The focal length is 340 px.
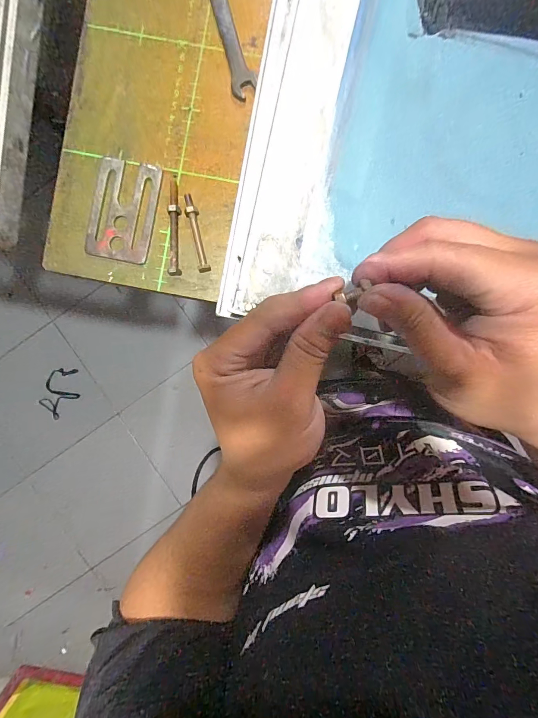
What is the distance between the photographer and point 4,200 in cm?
26.4

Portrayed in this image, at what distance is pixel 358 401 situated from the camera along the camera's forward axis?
0.340 metres

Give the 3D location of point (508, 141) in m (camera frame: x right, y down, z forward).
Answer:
(0.165, -0.150, 0.237)

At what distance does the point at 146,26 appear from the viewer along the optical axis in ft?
0.914

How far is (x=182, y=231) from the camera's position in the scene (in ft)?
0.927

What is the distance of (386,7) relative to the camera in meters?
0.227

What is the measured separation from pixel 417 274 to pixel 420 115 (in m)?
0.172

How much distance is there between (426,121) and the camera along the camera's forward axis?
23.6 cm

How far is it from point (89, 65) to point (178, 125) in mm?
88

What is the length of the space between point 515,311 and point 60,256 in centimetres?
31.7

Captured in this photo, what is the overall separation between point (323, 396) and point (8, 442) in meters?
1.473

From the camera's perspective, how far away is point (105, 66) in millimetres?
281

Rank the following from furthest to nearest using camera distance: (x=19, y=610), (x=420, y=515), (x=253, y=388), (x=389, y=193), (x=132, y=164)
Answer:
1. (x=19, y=610)
2. (x=132, y=164)
3. (x=389, y=193)
4. (x=420, y=515)
5. (x=253, y=388)

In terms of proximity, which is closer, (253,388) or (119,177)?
(253,388)

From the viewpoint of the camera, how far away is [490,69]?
0.233m

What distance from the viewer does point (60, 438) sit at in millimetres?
1388

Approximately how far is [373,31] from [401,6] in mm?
23

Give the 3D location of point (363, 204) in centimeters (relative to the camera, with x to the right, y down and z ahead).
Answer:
(6.8, -11.0, 24.5)

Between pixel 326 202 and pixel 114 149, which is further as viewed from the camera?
pixel 114 149

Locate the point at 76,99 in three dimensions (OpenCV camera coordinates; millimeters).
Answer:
(-159, -214, 284)

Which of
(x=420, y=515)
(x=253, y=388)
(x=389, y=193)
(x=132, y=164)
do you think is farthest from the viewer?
(x=132, y=164)

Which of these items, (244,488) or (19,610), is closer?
(244,488)

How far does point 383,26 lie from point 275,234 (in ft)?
0.518
